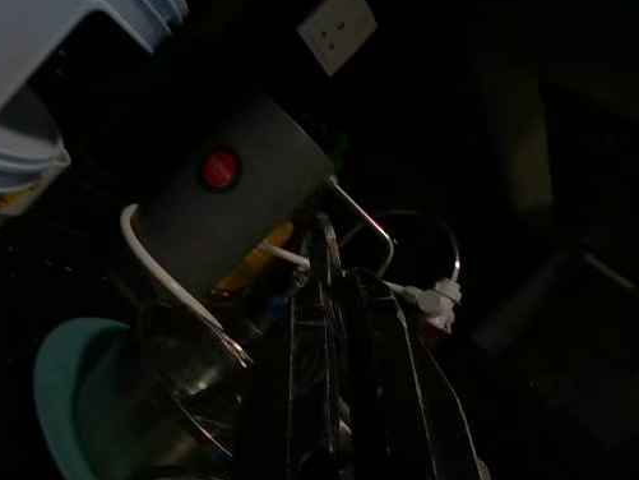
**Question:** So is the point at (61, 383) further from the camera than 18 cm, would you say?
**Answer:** yes

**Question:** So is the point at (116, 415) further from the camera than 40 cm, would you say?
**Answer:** no

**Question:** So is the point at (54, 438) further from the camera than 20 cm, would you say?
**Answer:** yes

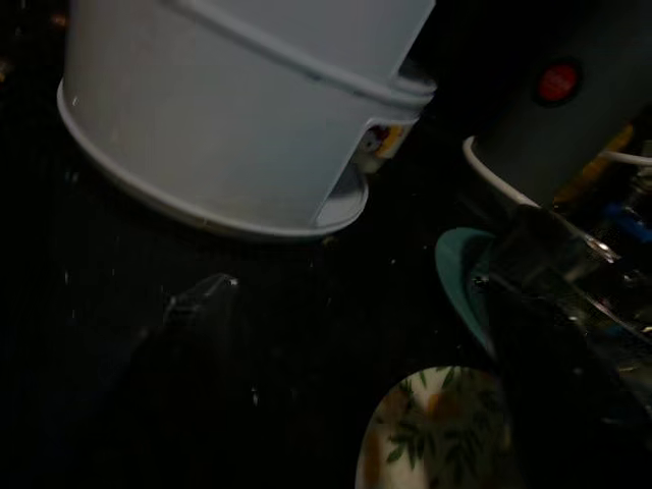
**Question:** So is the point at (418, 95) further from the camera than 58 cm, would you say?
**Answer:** no

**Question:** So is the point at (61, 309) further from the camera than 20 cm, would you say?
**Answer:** no

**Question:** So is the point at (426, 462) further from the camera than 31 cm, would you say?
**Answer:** no

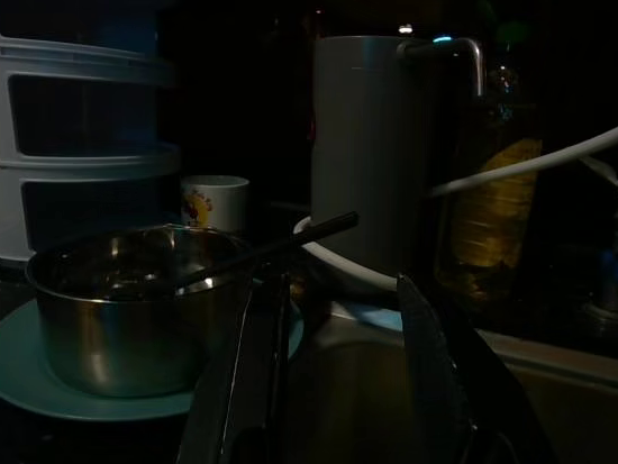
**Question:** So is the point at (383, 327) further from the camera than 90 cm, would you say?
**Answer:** no

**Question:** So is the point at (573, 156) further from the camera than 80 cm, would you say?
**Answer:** no

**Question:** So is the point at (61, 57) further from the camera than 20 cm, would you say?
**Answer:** yes

